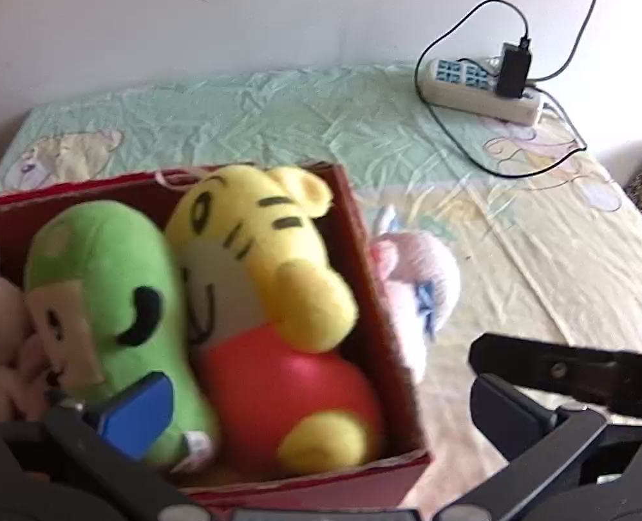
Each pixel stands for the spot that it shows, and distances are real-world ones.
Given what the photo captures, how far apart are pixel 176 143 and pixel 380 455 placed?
44.5 cm

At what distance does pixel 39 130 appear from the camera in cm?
55.5

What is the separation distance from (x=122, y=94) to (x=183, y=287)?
1.678 ft

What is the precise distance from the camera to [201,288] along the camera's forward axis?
0.22m

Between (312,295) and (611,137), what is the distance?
957mm

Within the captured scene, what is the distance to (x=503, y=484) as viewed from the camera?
6.8cm

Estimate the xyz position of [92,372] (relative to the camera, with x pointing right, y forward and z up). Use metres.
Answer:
(-0.093, 0.176, -0.045)

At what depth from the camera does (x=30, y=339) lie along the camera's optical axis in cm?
24.6

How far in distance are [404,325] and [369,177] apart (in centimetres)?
24.7

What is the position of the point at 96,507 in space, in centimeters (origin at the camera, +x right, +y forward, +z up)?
(-3.3, 5.8, -3.6)

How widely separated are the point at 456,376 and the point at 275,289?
0.633 ft

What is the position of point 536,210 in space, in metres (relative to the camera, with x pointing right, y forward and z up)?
(0.228, 0.475, 0.054)

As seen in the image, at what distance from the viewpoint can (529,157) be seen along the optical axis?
0.54 meters

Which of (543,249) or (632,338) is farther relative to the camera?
(543,249)

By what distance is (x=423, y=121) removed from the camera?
0.58 metres

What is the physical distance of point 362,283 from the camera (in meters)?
0.24

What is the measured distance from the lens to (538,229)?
1.490 ft

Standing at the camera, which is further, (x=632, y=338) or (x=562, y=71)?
(x=562, y=71)

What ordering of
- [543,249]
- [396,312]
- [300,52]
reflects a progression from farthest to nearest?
[300,52]
[543,249]
[396,312]

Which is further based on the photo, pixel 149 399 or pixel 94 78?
pixel 94 78

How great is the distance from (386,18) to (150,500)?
0.70 metres

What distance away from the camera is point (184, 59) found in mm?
619

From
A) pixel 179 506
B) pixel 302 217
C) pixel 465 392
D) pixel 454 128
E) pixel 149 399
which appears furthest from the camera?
pixel 454 128
